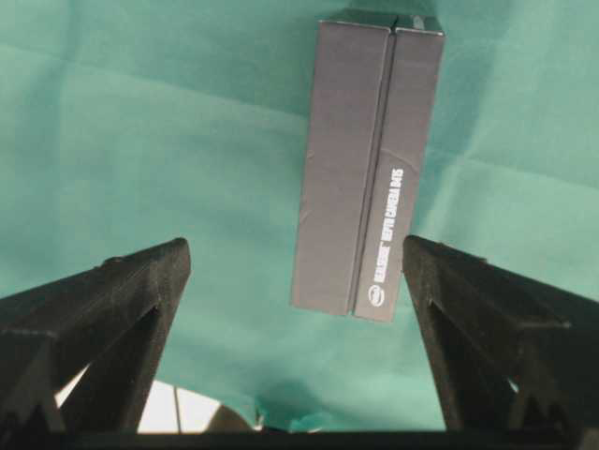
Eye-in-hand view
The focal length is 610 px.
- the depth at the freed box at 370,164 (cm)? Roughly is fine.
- Roughly 28 cm from the viewpoint.
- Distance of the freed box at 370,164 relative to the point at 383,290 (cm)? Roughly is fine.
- Roughly 7 cm.
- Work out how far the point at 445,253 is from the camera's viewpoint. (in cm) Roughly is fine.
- It's 14 cm away.
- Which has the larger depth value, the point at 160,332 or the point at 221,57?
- Probably the point at 221,57.
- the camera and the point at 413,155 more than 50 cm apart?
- nope
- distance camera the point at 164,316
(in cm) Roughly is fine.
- 15 cm from the camera.
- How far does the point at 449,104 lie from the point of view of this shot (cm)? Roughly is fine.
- Somewhere near 35 cm.
